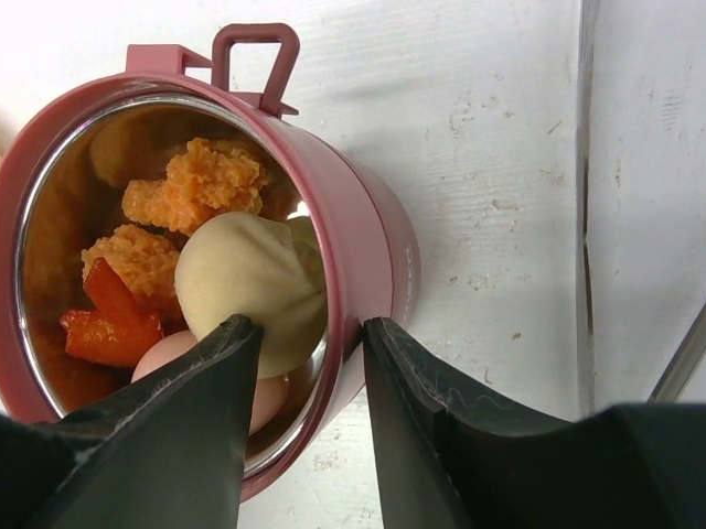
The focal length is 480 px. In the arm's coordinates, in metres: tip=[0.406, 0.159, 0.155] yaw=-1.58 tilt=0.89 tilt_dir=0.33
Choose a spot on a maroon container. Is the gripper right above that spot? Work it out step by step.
Maroon container: at (46, 203)
Going straight down, the gripper lands at: (307, 322)
Offset right in the picture ≈ -0.109 m
Offset up in the picture ≈ 0.040 m
Picture right, in the arm's axes = (cos(yaw), sin(yaw)) = (cos(-1.58), sin(-1.58)) = (-0.009, -1.000)
Picture up, in the arm's axes = (-sin(yaw), cos(yaw)) = (1.000, -0.009)
Move = offset right × picture right + offset up × picture up = -0.109 × (-0.009, -1.000) + 0.040 × (1.000, -0.009) = (0.041, 0.109) m
Target = tip + move = (0.406, 0.159) + (0.041, 0.109) = (0.447, 0.268) m
Distance to move = √(0.041² + 0.109²) = 0.116 m
Lined up (within 0.02 m)? 0.116 ≥ 0.02, so no
